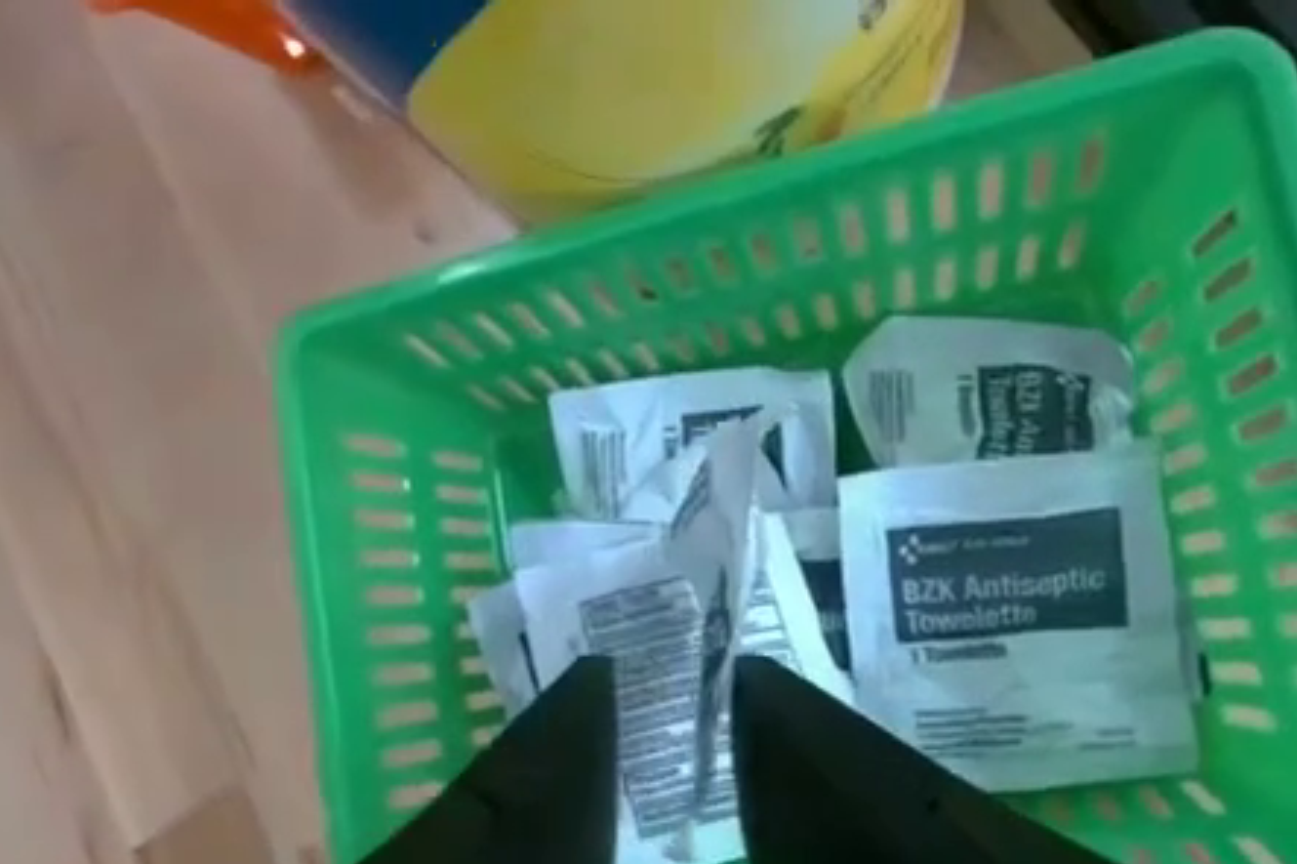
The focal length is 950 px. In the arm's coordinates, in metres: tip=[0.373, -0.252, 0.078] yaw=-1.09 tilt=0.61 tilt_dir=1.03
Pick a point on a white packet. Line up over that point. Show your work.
White packet: at (666, 651)
Where the gripper would land: (792, 680)
Error right in the picture ≈ -0.014 m
Error up in the picture ≈ 0.005 m
Picture right, in the arm's axes = (cos(yaw), sin(yaw)) = (cos(-1.09), sin(-1.09)) = (0.462, -0.887)
Picture up, in the arm's axes = (-sin(yaw), cos(yaw)) = (0.887, 0.462)
Move = error right * picture right + error up * picture up = -0.014 * (0.462, -0.887) + 0.005 * (0.887, 0.462) = (-0.002, 0.015) m
Target = tip + move = (0.373, -0.252) + (-0.002, 0.015) = (0.371, -0.237) m
Length of the move = sqrt((-0.002)^2 + 0.015^2) = 0.015 m
Lined up before the move (within 0.02 m)? 0.015 < 0.02, so yes
